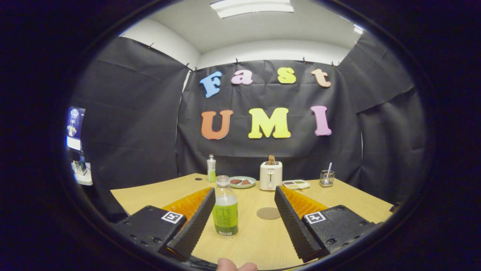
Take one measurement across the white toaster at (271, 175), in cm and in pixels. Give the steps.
Real span ≈ 12.2 cm
Opposite edges: (259, 175), (282, 176)
Span in the image = √((282 - 259)² + (176 - 175)²) = 23 px
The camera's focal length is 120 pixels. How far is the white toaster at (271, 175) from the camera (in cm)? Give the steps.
Distance from the camera = focal length · real span / span in the image = 120 · 12.2 / 23 = 63.7 cm
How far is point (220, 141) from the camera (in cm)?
101.3
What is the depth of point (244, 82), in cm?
109.7
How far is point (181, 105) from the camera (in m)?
1.09
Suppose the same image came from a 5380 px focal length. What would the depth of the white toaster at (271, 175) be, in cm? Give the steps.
Distance from the camera = focal length · real span / span in the image = 5380 · 12.2 / 23 = 2853.7 cm
